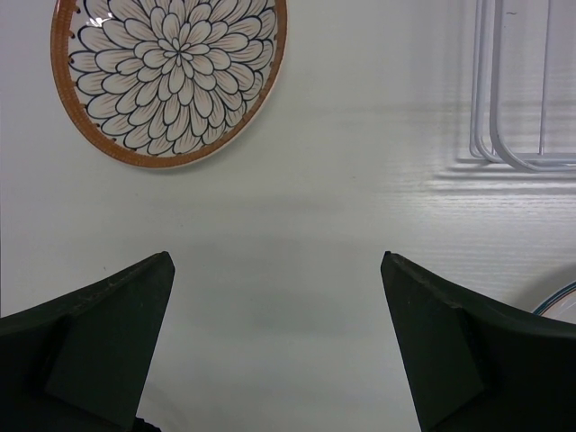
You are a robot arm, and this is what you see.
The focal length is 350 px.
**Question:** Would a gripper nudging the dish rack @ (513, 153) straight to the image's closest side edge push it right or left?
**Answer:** right

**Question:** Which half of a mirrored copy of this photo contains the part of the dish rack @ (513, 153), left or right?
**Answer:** left

